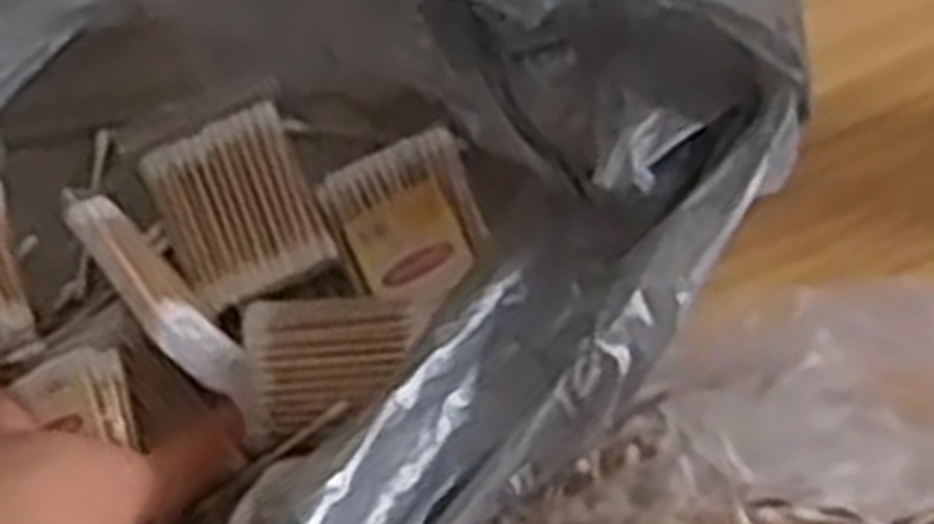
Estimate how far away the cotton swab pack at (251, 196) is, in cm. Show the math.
Edge pixels: (205, 125), (275, 295)
Actual size ≈ 7.0 cm
Apparent size = √((275 − 205)² + (295 − 125)²) = 184 px
Focal length ≈ 1590 px
Depth = focal length × actual size / apparent size = 1590 × 7.0 / 184 = 60.5 cm
